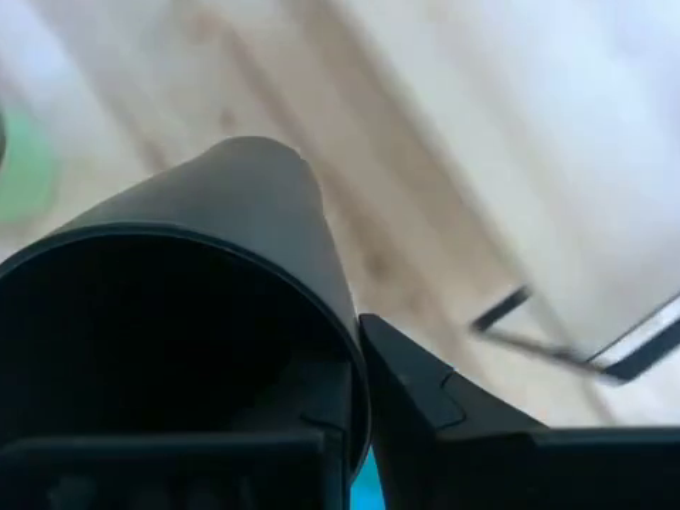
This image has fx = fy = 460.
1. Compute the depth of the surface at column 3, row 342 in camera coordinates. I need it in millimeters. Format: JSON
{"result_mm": 98}
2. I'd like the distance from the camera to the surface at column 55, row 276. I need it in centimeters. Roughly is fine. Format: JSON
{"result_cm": 11}
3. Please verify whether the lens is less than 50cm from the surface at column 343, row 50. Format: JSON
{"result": true}
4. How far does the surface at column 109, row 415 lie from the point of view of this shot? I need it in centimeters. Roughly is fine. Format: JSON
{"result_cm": 12}
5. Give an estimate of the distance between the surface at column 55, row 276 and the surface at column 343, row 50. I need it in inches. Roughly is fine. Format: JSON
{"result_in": 14}
